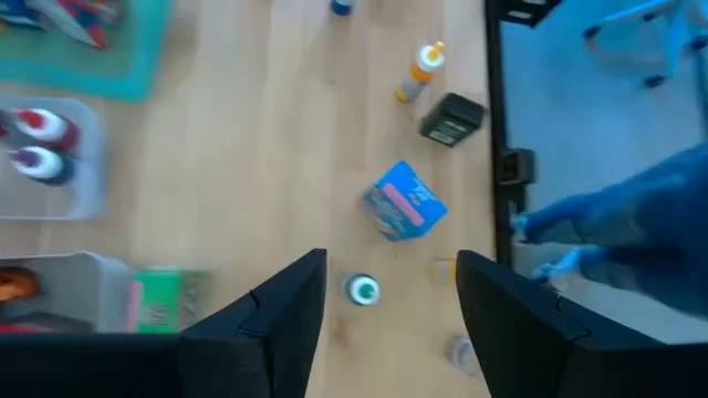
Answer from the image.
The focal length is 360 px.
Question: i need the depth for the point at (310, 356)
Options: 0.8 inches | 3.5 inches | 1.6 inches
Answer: 3.5 inches

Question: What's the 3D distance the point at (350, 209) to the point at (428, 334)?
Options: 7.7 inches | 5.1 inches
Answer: 7.7 inches

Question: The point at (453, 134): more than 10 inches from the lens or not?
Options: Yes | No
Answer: Yes

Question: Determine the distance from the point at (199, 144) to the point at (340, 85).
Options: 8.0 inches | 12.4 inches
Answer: 8.0 inches

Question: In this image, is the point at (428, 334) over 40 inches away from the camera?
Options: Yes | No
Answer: No

